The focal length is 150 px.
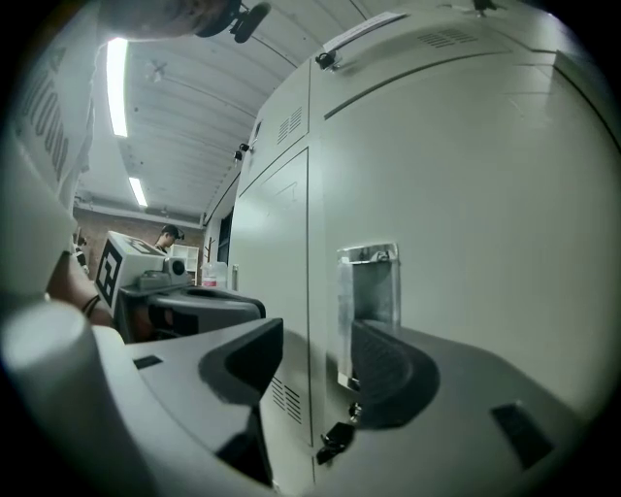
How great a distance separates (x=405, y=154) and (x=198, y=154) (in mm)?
2709

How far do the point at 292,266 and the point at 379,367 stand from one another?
0.402ft

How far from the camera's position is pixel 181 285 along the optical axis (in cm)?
13.5

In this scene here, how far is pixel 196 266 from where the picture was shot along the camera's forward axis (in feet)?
11.133

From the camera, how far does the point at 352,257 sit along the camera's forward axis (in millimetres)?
107

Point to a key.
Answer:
[337, 440]

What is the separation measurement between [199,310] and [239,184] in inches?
14.40

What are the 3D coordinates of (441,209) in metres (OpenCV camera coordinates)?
(0.077, -0.021, 0.071)

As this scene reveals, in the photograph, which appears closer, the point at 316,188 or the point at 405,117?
the point at 405,117

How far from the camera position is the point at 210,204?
3.156 m

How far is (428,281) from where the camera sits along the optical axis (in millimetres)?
72

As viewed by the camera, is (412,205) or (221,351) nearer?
(221,351)

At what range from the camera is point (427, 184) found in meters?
0.078

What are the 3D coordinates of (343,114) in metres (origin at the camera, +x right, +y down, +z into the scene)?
(0.033, -0.152, 0.137)

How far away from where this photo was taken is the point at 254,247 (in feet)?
0.765

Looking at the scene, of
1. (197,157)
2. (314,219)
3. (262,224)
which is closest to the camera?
(314,219)

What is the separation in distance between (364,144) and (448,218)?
95 millimetres

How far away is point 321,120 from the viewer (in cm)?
16.2
